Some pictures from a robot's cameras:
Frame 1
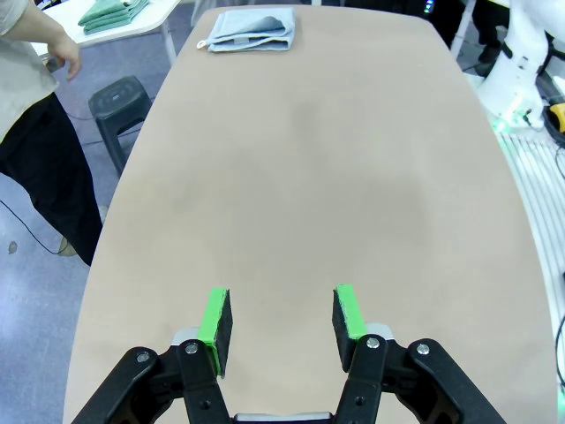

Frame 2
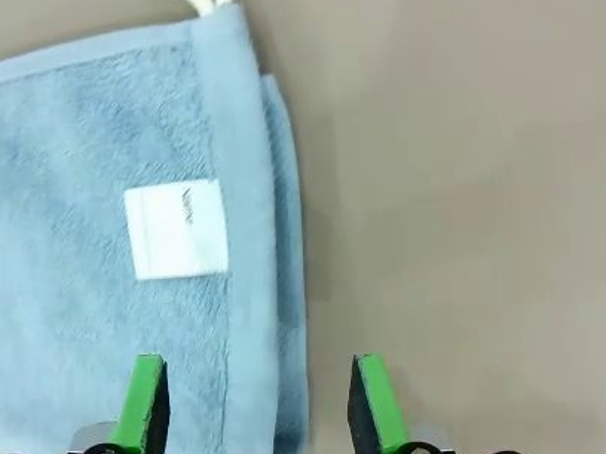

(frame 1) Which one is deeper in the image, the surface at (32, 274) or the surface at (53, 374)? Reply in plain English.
That would be the surface at (32, 274).
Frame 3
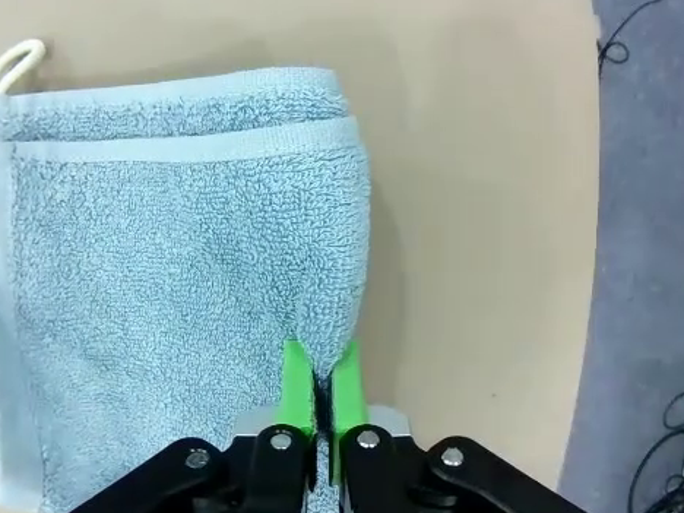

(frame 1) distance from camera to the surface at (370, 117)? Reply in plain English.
Somewhere near 0.469 m.
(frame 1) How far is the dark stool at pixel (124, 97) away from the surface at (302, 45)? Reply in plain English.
That's roughly 1.014 m.
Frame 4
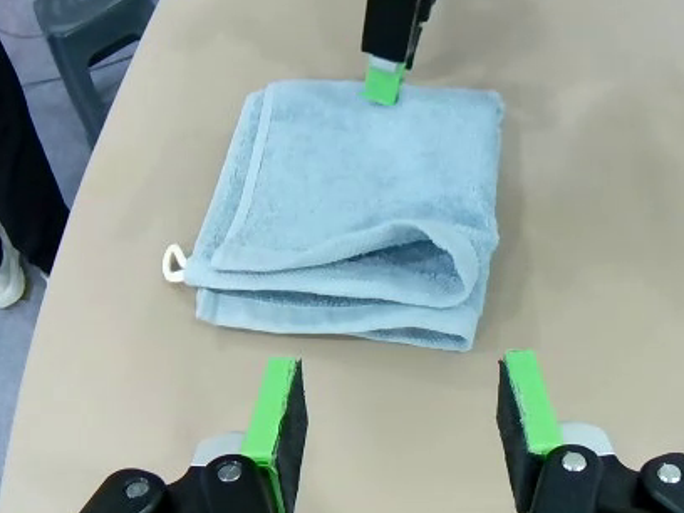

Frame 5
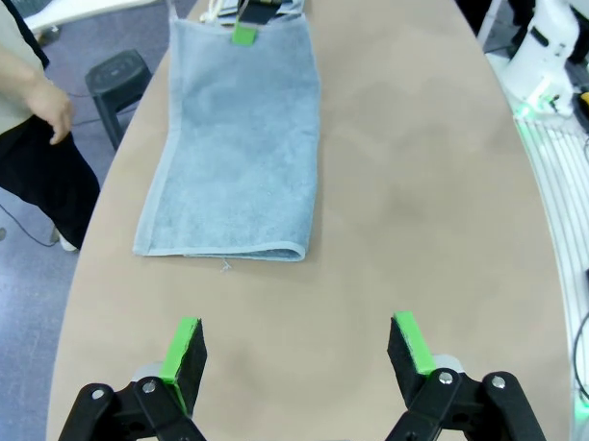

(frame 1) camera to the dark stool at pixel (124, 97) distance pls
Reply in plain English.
The depth is 1.245 m.
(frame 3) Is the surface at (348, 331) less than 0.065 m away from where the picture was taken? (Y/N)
N.
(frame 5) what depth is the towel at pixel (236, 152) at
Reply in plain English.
Depth: 0.433 m.
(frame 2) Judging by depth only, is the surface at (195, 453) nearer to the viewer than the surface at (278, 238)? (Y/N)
N.
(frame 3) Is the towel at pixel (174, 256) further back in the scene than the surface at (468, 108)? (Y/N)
N.
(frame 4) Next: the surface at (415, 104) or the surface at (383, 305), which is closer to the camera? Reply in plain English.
Should be the surface at (383, 305).
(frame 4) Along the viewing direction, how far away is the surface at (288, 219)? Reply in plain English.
It's about 0.387 m away.
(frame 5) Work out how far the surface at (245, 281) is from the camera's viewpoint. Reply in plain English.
It's roughly 0.355 m from the lens.
